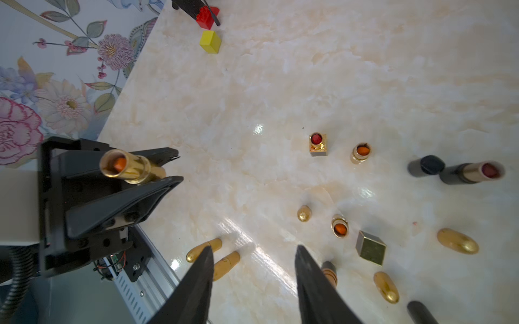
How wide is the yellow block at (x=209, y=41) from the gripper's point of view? 4.0 centimeters
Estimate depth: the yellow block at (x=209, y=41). 36.8 centimeters
